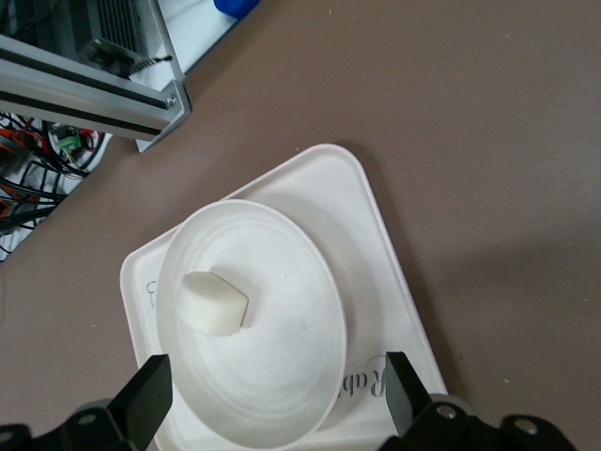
Tell me how far into the scene the tray near [362, 216] sits, measured from the camera. In centimetres, please. A rough figure will do.
Answer:
Seen from the camera, the tray near [362, 216] lies at a depth of 25 centimetres.
Tell me how far into the scene the plate near [291, 329] sits, measured from the camera. In centimetres, please. A rough figure will do.
Answer:
Seen from the camera, the plate near [291, 329] lies at a depth of 29 centimetres.
Tell me how far into the scene the bun near [214, 303] sits, measured from the camera. In centimetres, please. A rough figure will do.
Answer:
Seen from the camera, the bun near [214, 303] lies at a depth of 28 centimetres.
Tell me how far into the scene the spot at [112, 114] sits, measured from the camera. In centimetres, please. A rough figure will do.
Answer:
Seen from the camera, the spot at [112, 114] lies at a depth of 31 centimetres.
Tell me how far into the scene the spot at [358, 163] sits, measured from the camera. In centimetres, please. A rough figure will do.
Answer:
Seen from the camera, the spot at [358, 163] lies at a depth of 25 centimetres.
Tell me how far into the scene the spot at [500, 274] sits, measured from the camera. In centimetres, please. A rough figure will do.
Answer:
Seen from the camera, the spot at [500, 274] lies at a depth of 22 centimetres.
How far off is the spot at [358, 163] from the tray near [362, 216] (centimetres)? A rough figure will do.
Answer:
Measured in 3D, the distance from the tray near [362, 216] to the spot at [358, 163] is 4 centimetres.
How far does the spot at [544, 50] lie from the point of view of this shot (centimetres)? A rough figure will do.
Answer:
The camera sees the spot at [544, 50] at a depth of 20 centimetres.
